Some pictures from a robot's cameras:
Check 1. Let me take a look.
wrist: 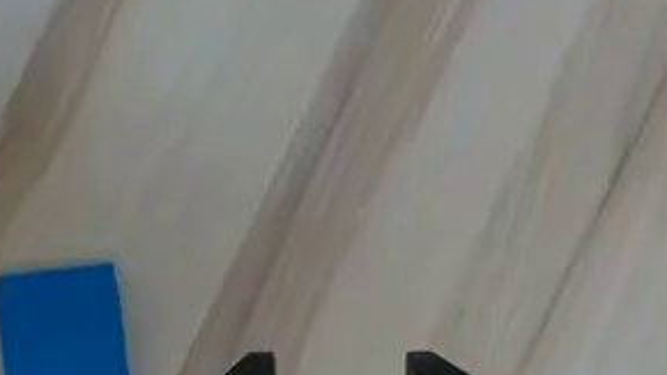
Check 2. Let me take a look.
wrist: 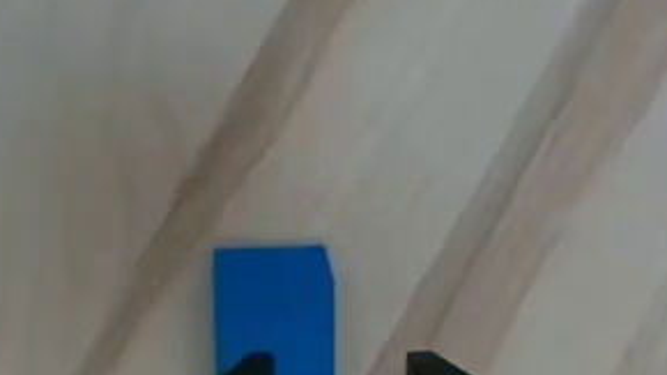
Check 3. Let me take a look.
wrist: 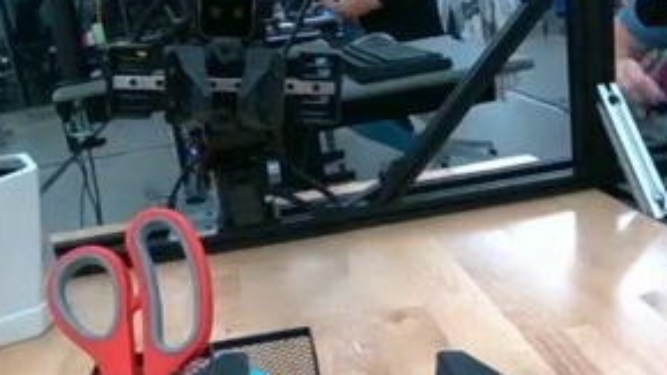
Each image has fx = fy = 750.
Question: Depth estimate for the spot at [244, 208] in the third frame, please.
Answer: about 78.7 centimeters

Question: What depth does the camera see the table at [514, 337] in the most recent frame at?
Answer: about 52.1 centimeters

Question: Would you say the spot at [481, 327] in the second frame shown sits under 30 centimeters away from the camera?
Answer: yes

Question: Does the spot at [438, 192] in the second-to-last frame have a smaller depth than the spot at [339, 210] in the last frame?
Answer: yes

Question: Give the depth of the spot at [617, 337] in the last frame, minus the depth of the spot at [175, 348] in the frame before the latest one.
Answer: 37.6 centimeters

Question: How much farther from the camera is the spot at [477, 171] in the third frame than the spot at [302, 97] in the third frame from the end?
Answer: 75.8 centimeters

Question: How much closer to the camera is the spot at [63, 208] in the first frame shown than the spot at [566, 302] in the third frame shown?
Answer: 43.9 centimeters

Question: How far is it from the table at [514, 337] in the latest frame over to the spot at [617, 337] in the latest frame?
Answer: about 6.6 centimeters

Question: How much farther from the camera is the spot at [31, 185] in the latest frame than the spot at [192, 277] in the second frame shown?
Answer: 49.4 centimeters

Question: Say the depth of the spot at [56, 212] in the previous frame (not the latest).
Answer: about 11.9 centimeters

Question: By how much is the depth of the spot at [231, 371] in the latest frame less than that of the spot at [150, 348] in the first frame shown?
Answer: 3.8 centimeters

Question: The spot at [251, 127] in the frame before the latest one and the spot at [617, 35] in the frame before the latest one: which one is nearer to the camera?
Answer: the spot at [251, 127] in the frame before the latest one

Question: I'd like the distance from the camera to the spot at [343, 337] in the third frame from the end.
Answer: about 15.1 centimeters

